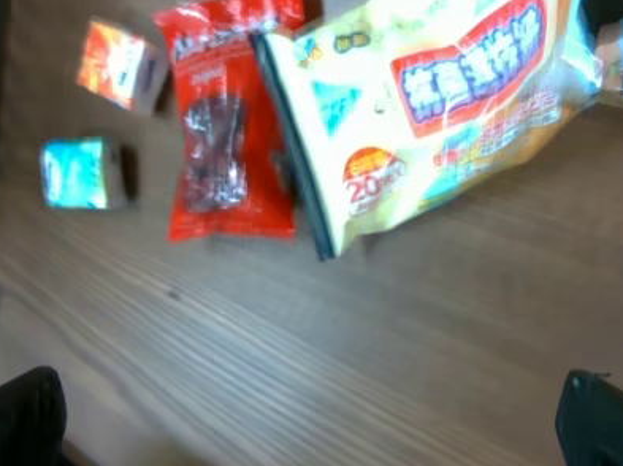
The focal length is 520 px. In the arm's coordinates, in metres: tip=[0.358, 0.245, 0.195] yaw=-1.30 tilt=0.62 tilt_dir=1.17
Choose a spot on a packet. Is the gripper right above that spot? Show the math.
Packet: pixel (554, 16)
Where the gripper would land: (499, 251)
Gap right in the image ≈ 0.027 m
Gap up in the image ≈ 0.107 m
Image right, in the arm's axes = (cos(yaw), sin(yaw)) = (cos(-1.30), sin(-1.30)) = (0.267, -0.964)
Image up, in the arm's axes = (-sin(yaw), cos(yaw)) = (0.964, 0.267)
Move = gap right × image right + gap up × image up = 0.027 × (0.267, -0.964) + 0.107 × (0.964, 0.267) = (0.110, 0.003) m
Goal = tip + move = (0.358, 0.245) + (0.110, 0.003) = (0.468, 0.248) m
Length of the move = √(0.110² + 0.003²) = 0.110 m
Lined up (within 0.02 m)? 0.110 ≥ 0.02, so no
